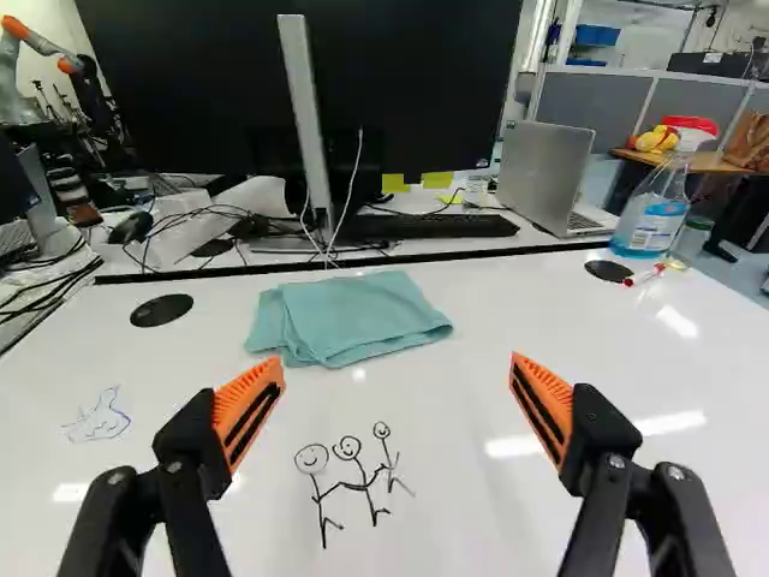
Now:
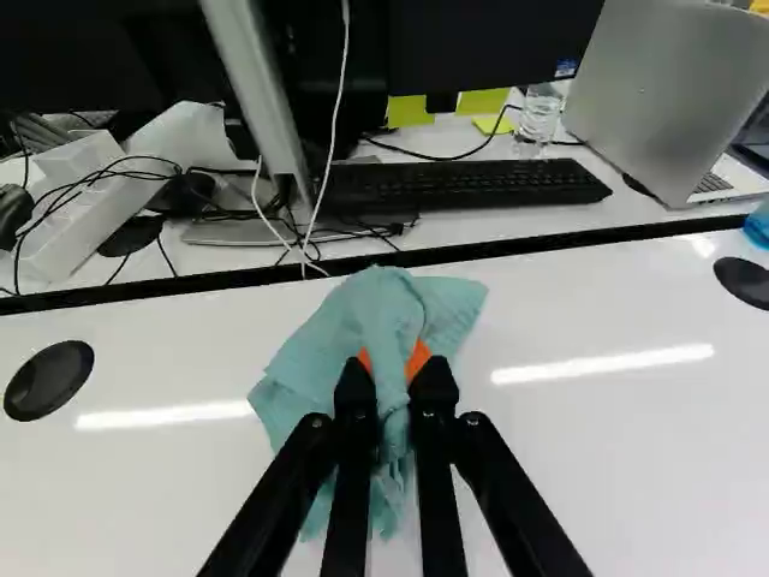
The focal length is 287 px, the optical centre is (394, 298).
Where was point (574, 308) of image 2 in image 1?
[493, 281]
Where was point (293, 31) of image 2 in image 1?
[333, 141]
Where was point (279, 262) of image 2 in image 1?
[311, 260]
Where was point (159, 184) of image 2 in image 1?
[236, 220]
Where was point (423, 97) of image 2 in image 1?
[401, 175]
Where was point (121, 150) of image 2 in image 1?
[213, 201]
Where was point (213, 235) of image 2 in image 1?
[269, 246]
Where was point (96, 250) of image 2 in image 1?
[190, 254]
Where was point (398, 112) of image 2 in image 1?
[388, 185]
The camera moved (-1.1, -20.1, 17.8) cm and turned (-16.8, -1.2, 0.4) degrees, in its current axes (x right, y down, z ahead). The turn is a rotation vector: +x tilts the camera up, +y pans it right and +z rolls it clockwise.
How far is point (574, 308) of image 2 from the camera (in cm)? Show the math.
Same point in image 1: (493, 281)
Lens distortion: small
With the camera's turn undone = (493, 281) rotated by (16.8, 1.2, -0.4) degrees = (506, 191)
Parallax in y = 191 − 308 = -117 px
Pixels from centre = 191 − 298 = -107 px
Depth = (focal length × move down − pixels from centre × move ahead) ÷ parallax = (287 × (-20.1) − (-107) × 17.8) ÷ (-117) = (-5768.7 − (-1904.6)) ÷ (-117) = -3864.1 ÷ (-117) = 33.0 cm
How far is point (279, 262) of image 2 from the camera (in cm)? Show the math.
Same point in image 1: (311, 260)
Lens distortion: small
With the camera's turn undone = (311, 260) rotated by (16.8, 1.2, -0.4) degrees = (310, 169)
Parallax in y = 169 − 262 = -93 px
Pixels from centre = 169 − 298 = -129 px
Depth = (focal length × move down − pixels from centre × move ahead) ÷ parallax = (287 × (-20.1) − (-129) × 17.8) ÷ (-93) = (-5768.7 − (-2296.2)) ÷ (-93) = -3472.5 ÷ (-93) = 37.3 cm
